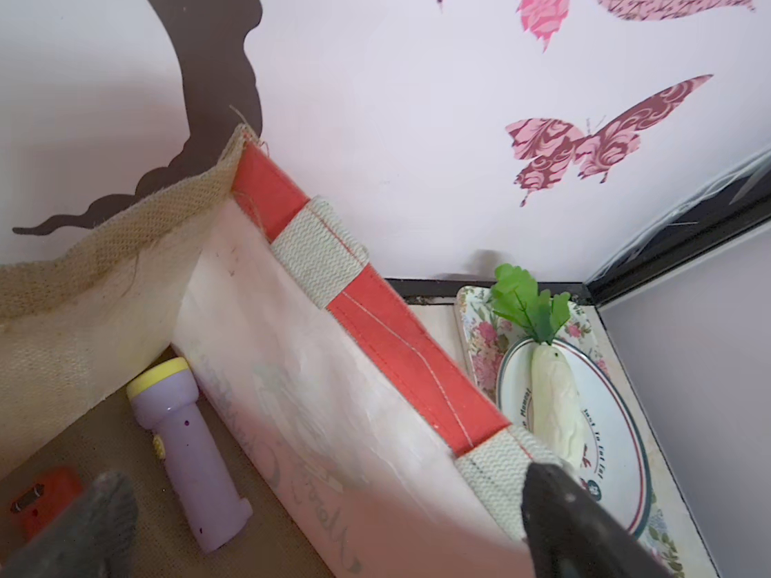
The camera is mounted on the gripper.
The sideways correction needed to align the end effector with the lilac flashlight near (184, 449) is 9.6 centimeters to the left.
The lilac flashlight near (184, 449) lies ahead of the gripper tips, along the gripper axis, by 15.7 centimeters.
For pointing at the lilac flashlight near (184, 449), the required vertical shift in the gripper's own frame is down.
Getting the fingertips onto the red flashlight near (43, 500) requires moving 17.0 centimeters to the left, 16.9 centimeters down and 11.8 centimeters forward.
